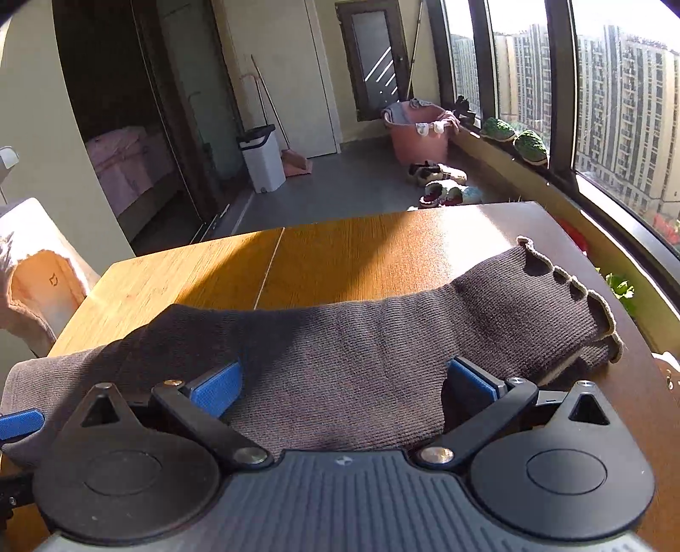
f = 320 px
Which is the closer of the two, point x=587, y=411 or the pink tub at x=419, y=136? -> point x=587, y=411
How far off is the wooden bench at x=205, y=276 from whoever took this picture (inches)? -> approximately 11.9 inches
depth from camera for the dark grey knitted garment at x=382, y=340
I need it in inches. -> approximately 8.0 inches
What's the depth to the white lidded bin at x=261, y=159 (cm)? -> approximately 168.6 centimeters
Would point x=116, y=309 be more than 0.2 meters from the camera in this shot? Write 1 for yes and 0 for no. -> 1
